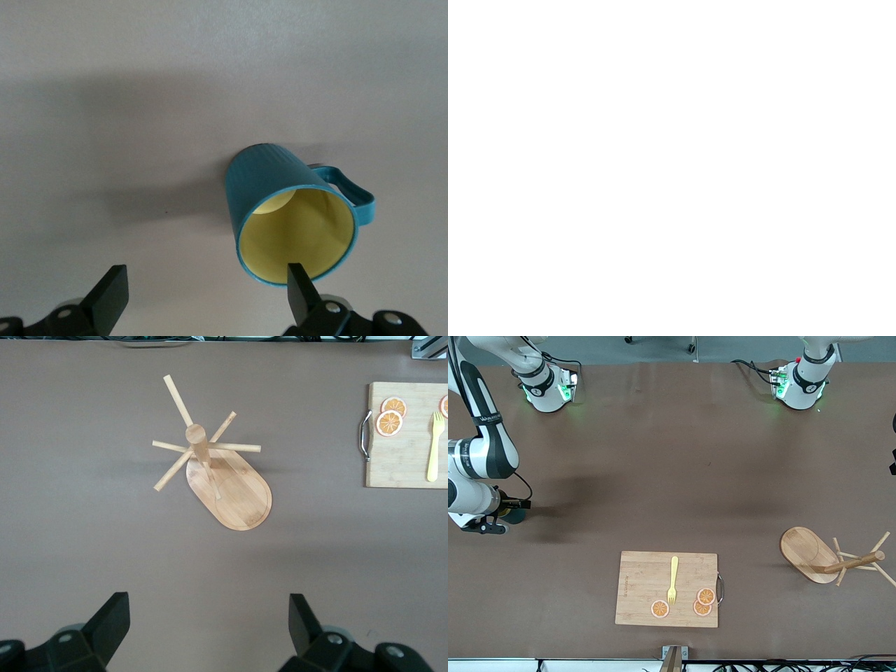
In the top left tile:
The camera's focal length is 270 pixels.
Straight-line range from the fingertips to the cup at pixel [294, 220]: 4.3 inches.
